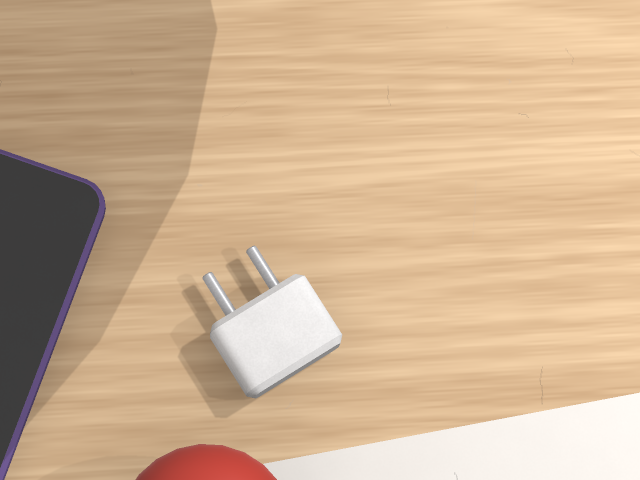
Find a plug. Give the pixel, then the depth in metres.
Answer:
(272, 330), 0.667 metres

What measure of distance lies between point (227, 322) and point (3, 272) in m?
0.085

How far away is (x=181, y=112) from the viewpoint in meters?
0.701

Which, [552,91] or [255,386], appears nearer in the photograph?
[255,386]

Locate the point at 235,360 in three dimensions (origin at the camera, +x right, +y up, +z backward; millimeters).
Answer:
(-31, -44, -665)

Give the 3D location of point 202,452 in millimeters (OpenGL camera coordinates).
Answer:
(-40, -73, -630)

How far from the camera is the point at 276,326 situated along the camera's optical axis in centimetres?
66.8

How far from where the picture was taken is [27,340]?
26.38 inches

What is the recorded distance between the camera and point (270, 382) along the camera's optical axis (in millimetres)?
665

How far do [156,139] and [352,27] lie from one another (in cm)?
8.8

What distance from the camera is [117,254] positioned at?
68.8 centimetres

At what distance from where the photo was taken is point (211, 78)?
705mm

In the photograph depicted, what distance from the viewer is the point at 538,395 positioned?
0.686m

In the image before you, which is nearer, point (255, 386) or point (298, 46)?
point (255, 386)

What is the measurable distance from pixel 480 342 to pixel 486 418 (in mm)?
29

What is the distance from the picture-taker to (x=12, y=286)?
2.211 feet

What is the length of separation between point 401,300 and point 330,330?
3.6 centimetres
